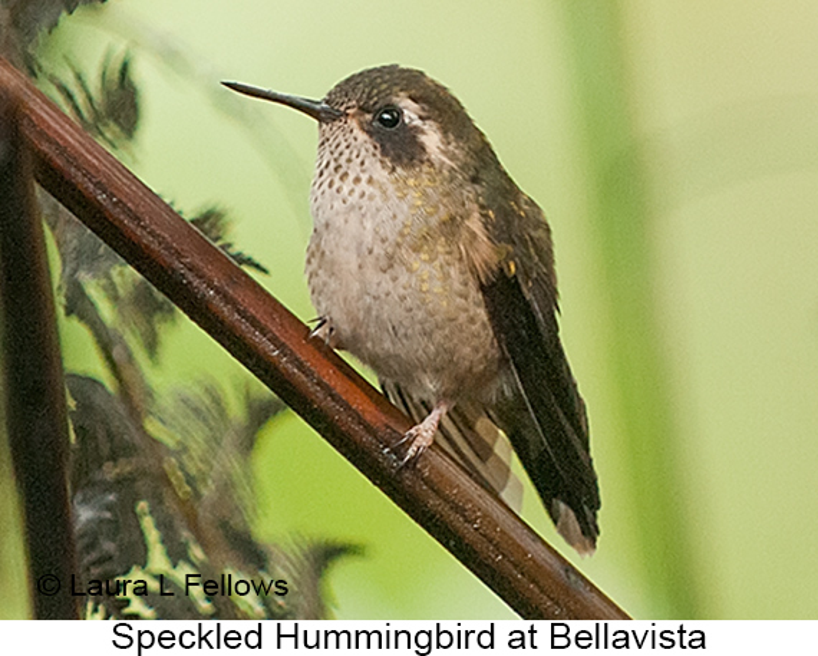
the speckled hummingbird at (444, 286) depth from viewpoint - 18.4 centimetres.
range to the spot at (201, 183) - 19.9 centimetres.
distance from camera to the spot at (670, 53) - 19.7 centimetres.
